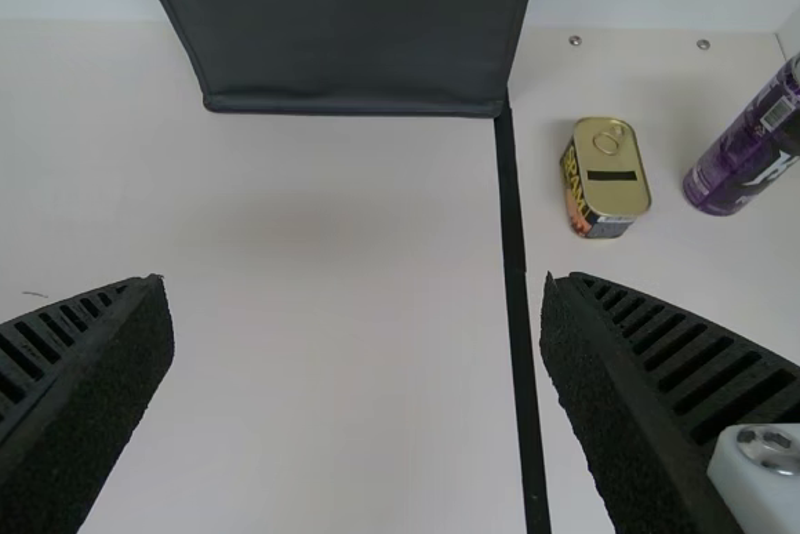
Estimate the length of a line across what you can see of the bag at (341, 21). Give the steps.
True size ~ 29.4 cm
Edges: (170, 21), (522, 21)
Size in the image = 522 - 170 = 352 px
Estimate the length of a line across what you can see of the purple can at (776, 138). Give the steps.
True size ~ 5.2 cm
Edges: (745, 109), (798, 158)
Size in the image = sqrt((798 - 745)**2 + (158 - 109)**2) = 72 px
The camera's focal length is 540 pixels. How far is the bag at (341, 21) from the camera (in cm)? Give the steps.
Distance = focal length * true size / size in the image = 540 * 29.4 / 352 = 45.1 cm
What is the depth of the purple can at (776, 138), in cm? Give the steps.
Distance = focal length * true size / size in the image = 540 * 5.2 / 72 = 39.0 cm
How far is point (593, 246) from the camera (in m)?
0.487
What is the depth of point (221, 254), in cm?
48.0
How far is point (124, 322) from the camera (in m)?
0.093
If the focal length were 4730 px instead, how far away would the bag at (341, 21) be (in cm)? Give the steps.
Distance = focal length * true size / size in the image = 4730 * 29.4 / 352 = 395.1 cm
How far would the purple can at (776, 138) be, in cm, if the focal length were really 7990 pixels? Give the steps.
Distance = focal length * true size / size in the image = 7990 * 5.2 / 72 = 577.1 cm
